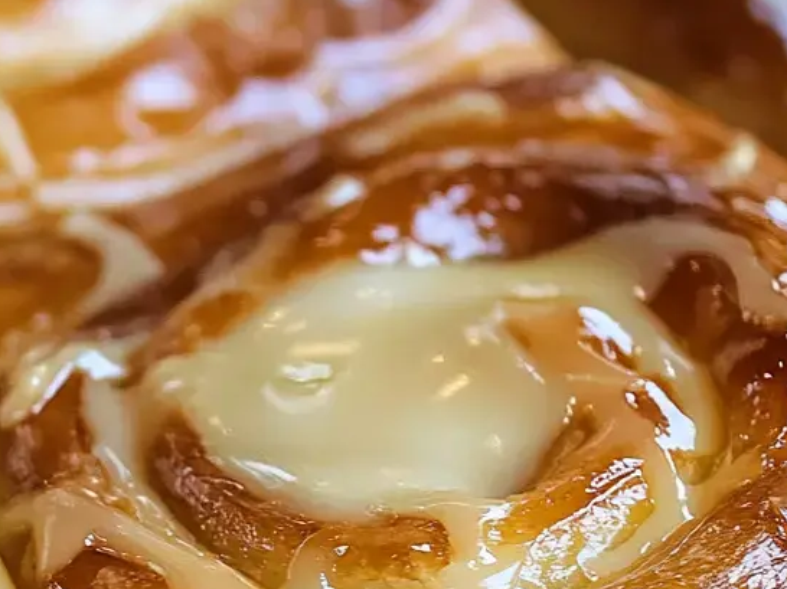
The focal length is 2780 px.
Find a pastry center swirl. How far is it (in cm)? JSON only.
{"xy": [385, 386], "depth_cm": 20.5}
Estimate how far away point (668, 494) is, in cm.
19.9
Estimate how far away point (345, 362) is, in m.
0.208
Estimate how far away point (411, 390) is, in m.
0.205
